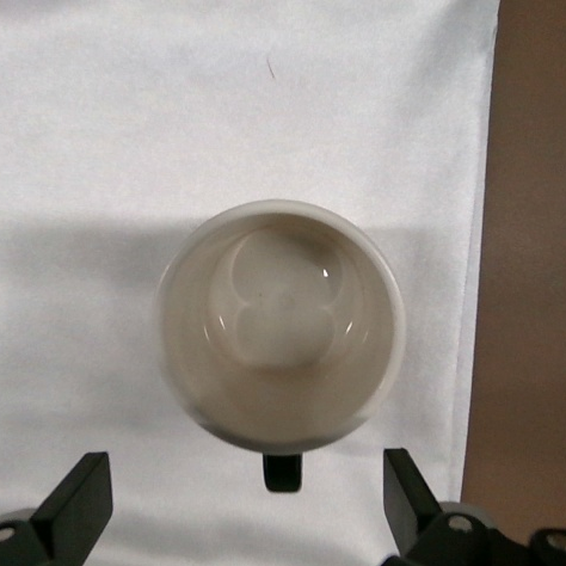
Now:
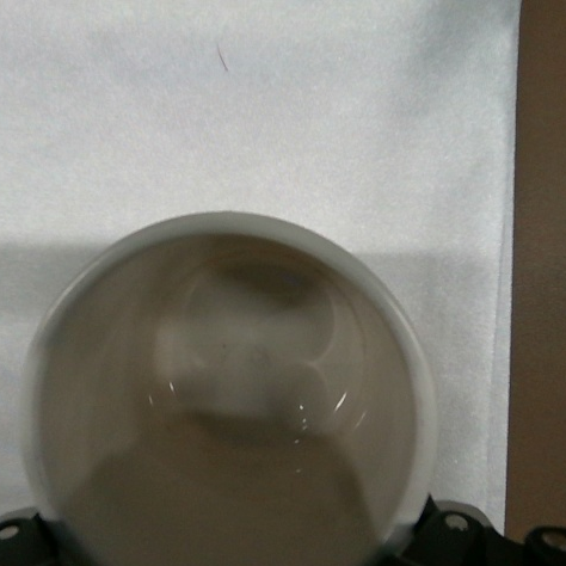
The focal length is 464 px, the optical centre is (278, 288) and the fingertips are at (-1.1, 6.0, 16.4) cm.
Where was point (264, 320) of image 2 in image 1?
[290, 275]
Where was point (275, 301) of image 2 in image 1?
[299, 261]
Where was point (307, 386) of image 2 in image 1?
[320, 323]
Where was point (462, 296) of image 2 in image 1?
[443, 250]
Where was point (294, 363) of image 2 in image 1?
[311, 307]
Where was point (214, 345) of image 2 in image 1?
[253, 294]
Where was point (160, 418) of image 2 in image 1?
[217, 347]
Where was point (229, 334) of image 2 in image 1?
[265, 286]
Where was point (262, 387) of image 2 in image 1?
[287, 325]
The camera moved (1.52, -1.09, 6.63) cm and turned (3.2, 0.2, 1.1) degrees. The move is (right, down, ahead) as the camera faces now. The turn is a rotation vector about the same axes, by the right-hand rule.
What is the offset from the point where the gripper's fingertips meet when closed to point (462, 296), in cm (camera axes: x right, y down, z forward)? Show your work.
Match in image 1: (443, 250)
Lens distortion: small
With the camera's turn undone = (443, 250) rotated by (-3.2, -0.2, -1.1) degrees = (440, 273)
Shift in y = 273 - 296 = -23 px
Pixels from centre = 273 - 288 = -15 px
Depth = (focal length * move down - pixels from centre * move ahead) / shift = (464 * (-1.09) - (-15) * 6.63) / (-23) = (-505.76 - (-99.45)) / (-23) = -406.31 / (-23) = 17.7 cm
Right of the camera = (x - centre x) * depth / focal length = (462 - 278) * 17.7 / 464 = 7.0 cm
Down from the camera = (y - centre y) * depth / focal length = (296 - 288) * 17.7 / 464 = 0.3 cm
From the fingertips = (right, down, depth) - fingertips = (7.0, 0.3, 17.7) - (-1.1, 6.0, 16.4) = (8.1, -5.7, 1.3) cm
Is that point where the fingertips would close? no
